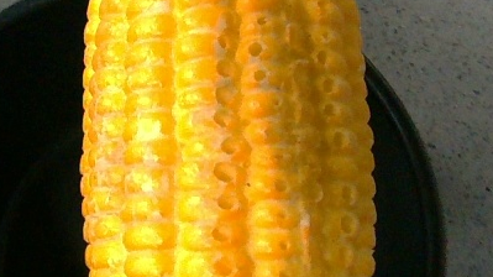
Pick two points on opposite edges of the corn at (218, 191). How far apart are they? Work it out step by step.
Actual size ≈ 4.5 cm
Endpoints: (83, 191), (373, 191)
Apparent size = 373 − 83 = 290 px
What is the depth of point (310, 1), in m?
0.073
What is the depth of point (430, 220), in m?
0.137
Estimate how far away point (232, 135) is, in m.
0.067
